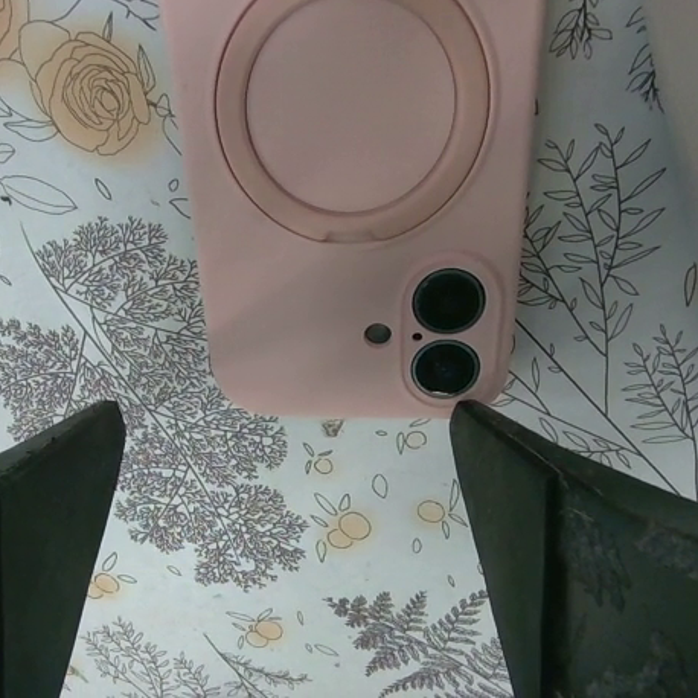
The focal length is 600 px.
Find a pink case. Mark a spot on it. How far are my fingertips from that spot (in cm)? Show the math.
Where the fingertips would meet: at (282, 416), depth ≈ 14.9 cm
Pink case: at (355, 99), depth ≈ 12.3 cm
Forward = object depth − fingertip depth = 12.3 − 14.9 = -2.6 cm
Right of the fingertips ≈ 1.5 cm
Down from the fingertips ≈ -6.9 cm
Straight-line distance = √(forward² + right² + down²) = √((-2.6)² + 1.5² + (-6.9)²) = 7.5 cm
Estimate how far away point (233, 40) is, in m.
0.12
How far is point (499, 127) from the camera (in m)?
0.12
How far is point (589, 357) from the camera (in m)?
0.15
